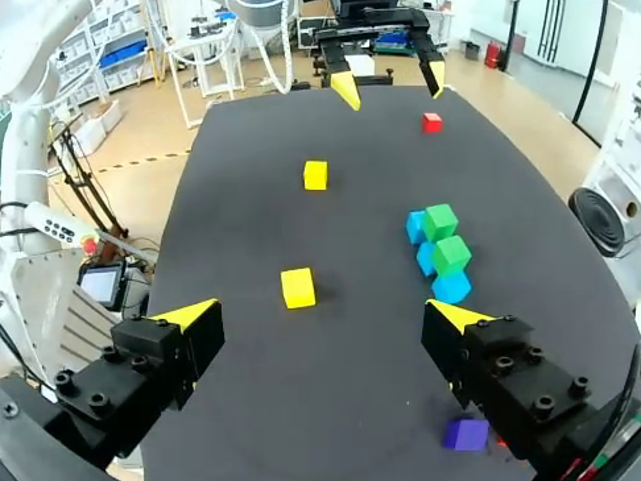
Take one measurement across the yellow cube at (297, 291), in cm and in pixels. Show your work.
True size ≈ 3.7 cm
Edges: (295, 270), (300, 306)
Apparent size = √((300 - 295)² + (306 - 270)²) = 36 px
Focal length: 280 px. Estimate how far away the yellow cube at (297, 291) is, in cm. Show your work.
Distance = focal length · true size / apparent size = 280 · 3.7 / 36 = 28.8 cm
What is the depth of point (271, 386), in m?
0.22
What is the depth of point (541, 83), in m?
2.89
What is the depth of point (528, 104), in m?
2.57
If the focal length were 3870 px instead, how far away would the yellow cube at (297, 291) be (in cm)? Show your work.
Distance = focal length · true size / apparent size = 3870 · 3.7 / 36 = 397.8 cm
